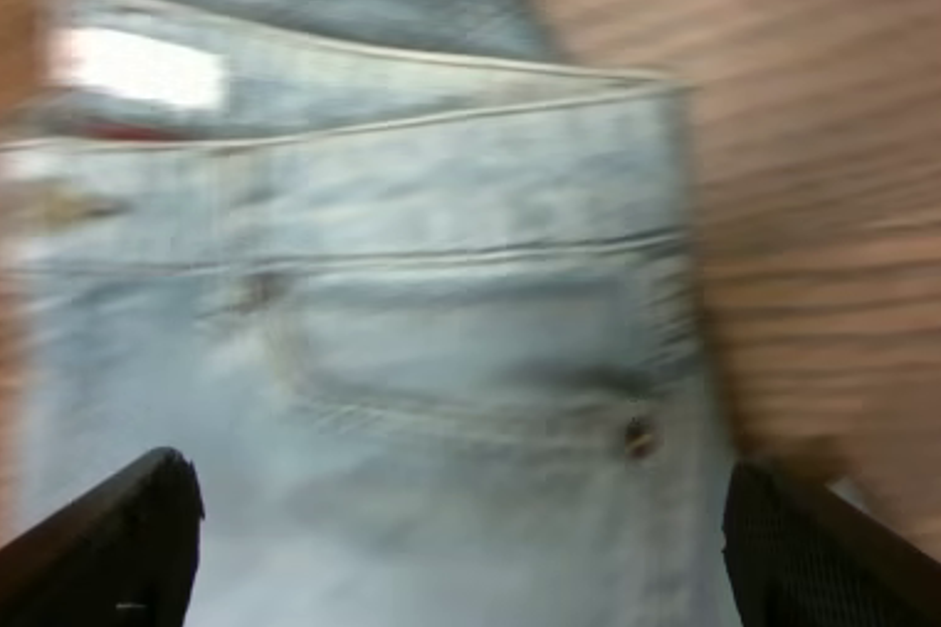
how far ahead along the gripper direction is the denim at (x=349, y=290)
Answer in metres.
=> 0.133
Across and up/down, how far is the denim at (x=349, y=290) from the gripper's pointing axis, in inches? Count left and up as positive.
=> (1.3, -2.0)
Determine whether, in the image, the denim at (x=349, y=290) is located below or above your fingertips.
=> above
